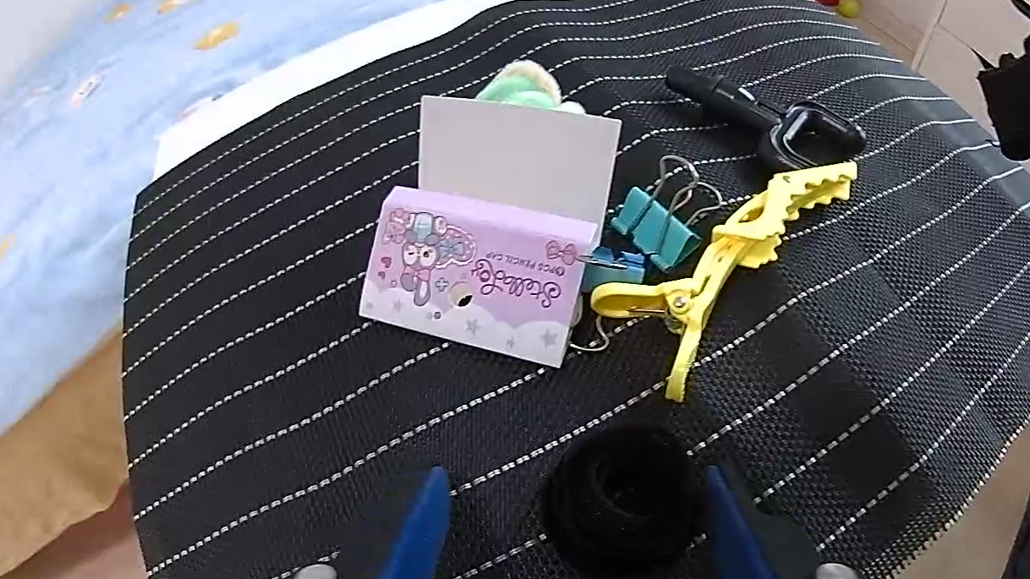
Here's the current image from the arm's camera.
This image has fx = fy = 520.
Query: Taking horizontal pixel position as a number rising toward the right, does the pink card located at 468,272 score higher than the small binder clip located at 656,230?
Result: No.
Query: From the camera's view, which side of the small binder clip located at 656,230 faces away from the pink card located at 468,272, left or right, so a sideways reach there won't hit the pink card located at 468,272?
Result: Right.
